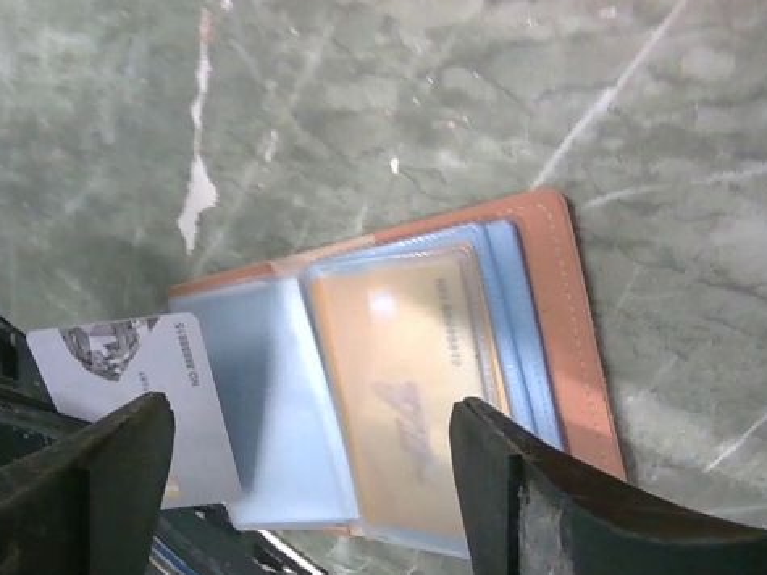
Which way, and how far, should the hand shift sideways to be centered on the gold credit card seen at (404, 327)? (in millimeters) Right by 23 millimeters
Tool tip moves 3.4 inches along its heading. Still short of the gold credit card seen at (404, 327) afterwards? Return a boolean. False
